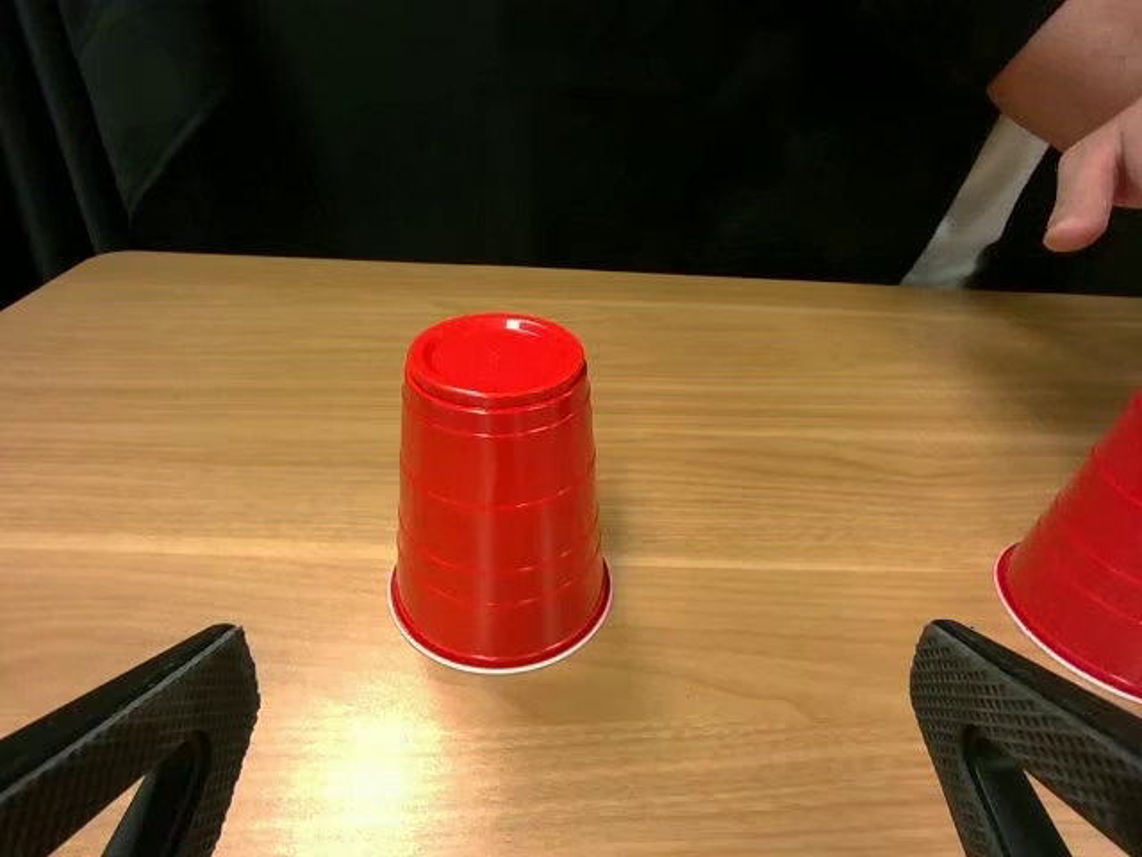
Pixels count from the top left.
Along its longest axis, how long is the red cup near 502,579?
Approx. 13.4 centimetres.
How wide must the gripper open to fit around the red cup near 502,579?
Approx. 6.9 centimetres.
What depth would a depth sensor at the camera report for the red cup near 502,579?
Approx. 24.7 centimetres.
